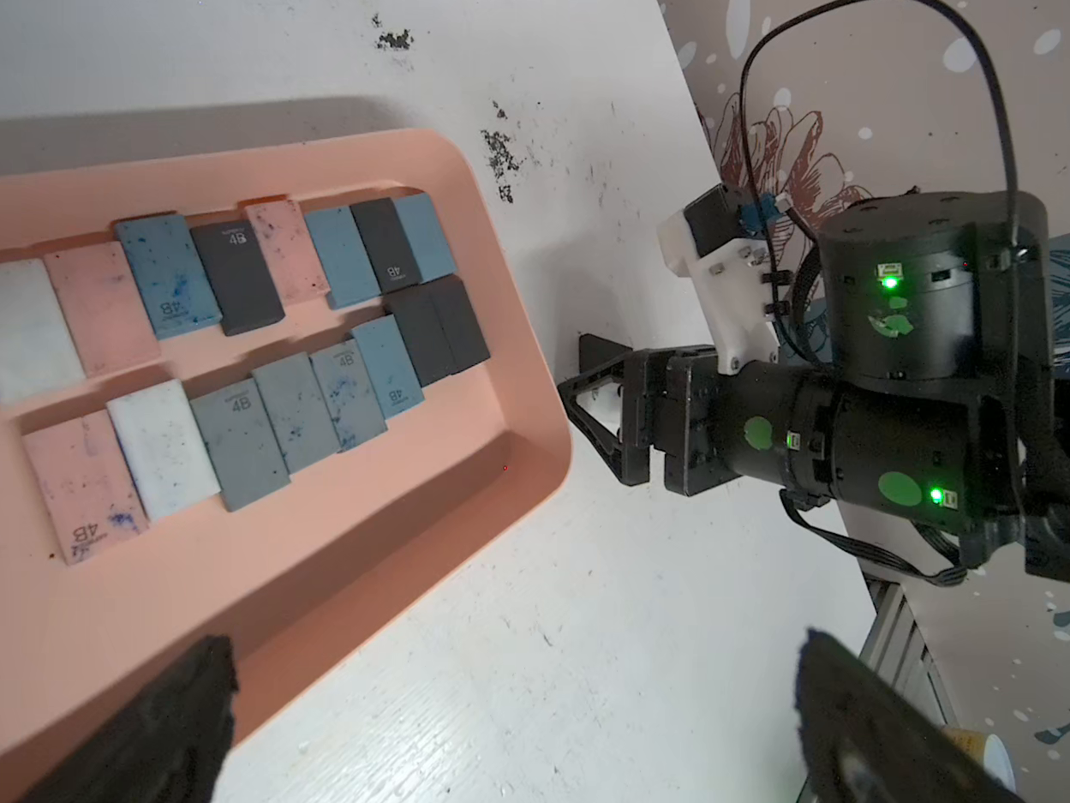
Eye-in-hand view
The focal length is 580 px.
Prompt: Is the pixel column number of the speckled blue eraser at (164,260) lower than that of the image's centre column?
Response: yes

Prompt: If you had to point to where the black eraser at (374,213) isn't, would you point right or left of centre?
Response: right

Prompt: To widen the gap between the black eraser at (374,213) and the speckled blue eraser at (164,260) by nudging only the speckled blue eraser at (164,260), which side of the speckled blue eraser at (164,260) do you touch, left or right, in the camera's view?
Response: right

